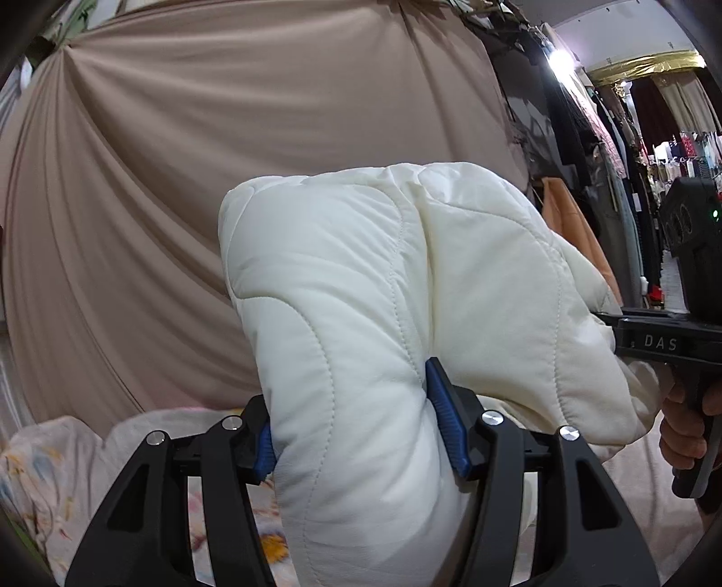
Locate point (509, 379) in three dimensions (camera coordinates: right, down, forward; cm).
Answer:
(6.9, 4.0, 11.1)

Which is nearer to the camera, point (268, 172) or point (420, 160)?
point (268, 172)

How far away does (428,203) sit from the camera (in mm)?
147

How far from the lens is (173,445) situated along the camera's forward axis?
67 millimetres

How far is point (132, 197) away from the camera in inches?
14.84

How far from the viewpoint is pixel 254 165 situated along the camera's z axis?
0.46 m

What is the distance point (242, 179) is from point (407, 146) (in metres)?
0.39

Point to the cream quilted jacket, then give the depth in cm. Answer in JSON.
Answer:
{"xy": [388, 316], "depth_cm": 11.4}

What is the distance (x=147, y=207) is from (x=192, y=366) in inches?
14.05

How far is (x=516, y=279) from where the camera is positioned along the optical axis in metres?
0.13

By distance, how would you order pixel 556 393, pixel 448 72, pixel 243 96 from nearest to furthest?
pixel 556 393 → pixel 243 96 → pixel 448 72

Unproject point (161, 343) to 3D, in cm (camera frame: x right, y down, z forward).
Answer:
(-43.1, 10.7, 48.5)

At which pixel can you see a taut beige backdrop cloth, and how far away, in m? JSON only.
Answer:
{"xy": [203, 181], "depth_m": 0.427}

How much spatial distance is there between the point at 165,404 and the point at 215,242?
1.407 feet

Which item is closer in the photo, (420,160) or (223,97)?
(223,97)

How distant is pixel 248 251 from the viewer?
0.12 metres

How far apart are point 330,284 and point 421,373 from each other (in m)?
0.05

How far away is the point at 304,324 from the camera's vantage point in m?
0.10

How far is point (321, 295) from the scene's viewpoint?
10.6 cm
